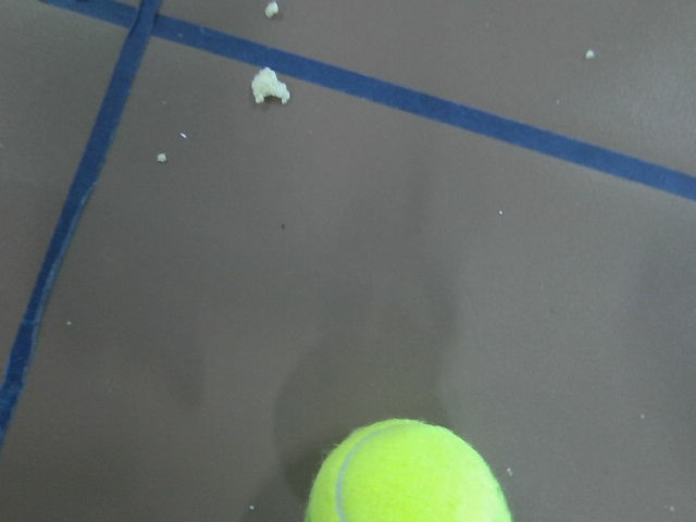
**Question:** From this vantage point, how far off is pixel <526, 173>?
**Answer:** 210 mm.

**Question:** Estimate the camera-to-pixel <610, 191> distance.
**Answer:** 209 mm.

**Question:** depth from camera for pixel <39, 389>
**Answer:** 205 mm.

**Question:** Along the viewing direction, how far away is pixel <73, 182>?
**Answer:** 211 mm.

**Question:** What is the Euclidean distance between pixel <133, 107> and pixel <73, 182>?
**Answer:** 40 mm.

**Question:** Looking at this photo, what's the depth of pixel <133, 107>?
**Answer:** 214 mm.

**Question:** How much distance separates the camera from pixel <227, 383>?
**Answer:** 205 mm.

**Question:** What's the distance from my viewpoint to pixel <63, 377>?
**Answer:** 206 mm.

